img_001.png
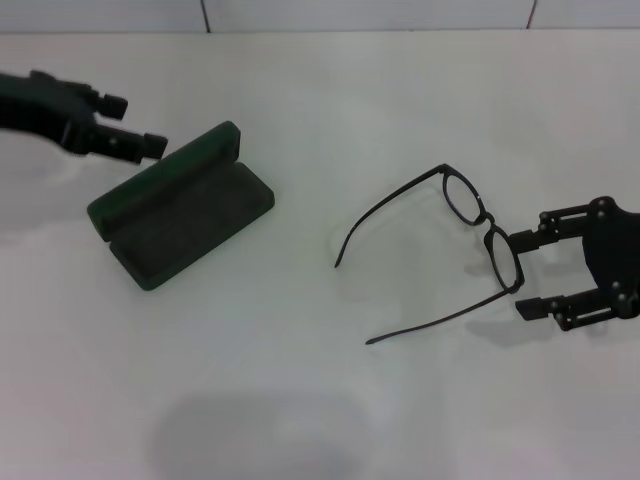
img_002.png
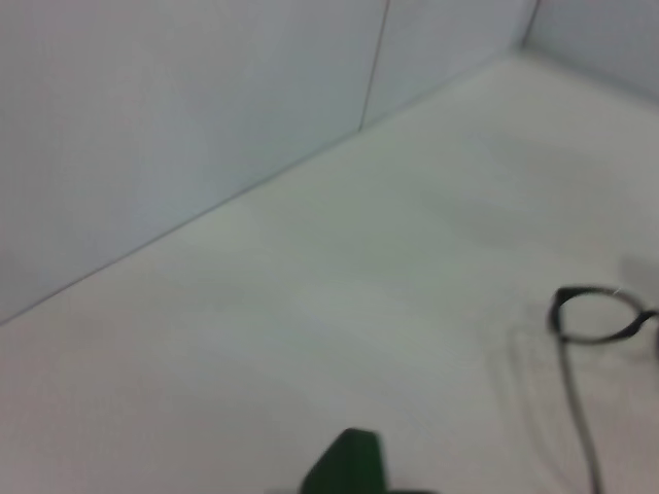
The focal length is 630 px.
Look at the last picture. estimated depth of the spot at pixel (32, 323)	40.7 centimeters.
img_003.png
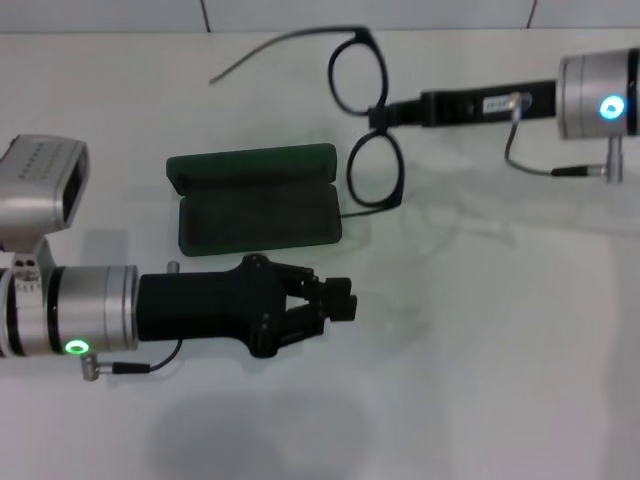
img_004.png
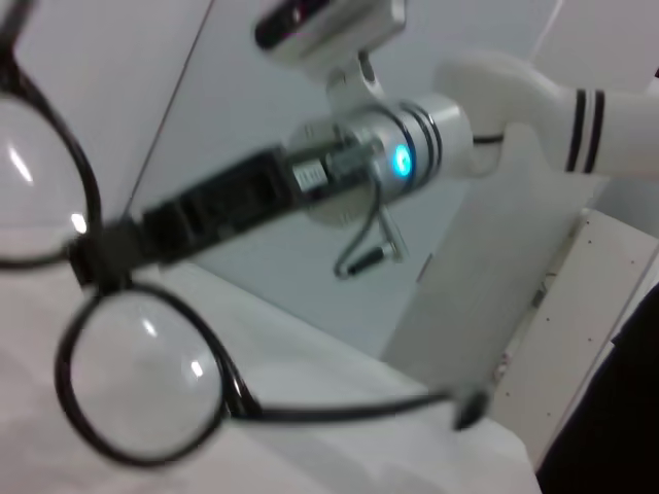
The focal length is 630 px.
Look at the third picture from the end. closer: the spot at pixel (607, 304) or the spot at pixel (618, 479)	The spot at pixel (618, 479).
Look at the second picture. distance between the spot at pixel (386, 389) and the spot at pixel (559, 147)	44.9 centimeters.
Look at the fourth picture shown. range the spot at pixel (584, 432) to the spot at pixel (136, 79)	75.1 centimeters.
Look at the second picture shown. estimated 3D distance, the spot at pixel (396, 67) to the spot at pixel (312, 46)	16.3 centimeters.
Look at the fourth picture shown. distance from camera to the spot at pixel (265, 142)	80.9 centimeters.
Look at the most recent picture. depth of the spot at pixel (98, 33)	62.7 centimeters.
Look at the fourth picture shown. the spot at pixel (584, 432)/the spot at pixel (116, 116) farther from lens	The spot at pixel (584, 432).
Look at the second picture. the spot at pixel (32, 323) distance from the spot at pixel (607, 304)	43.7 centimeters.
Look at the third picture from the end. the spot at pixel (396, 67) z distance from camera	64.6 centimeters.
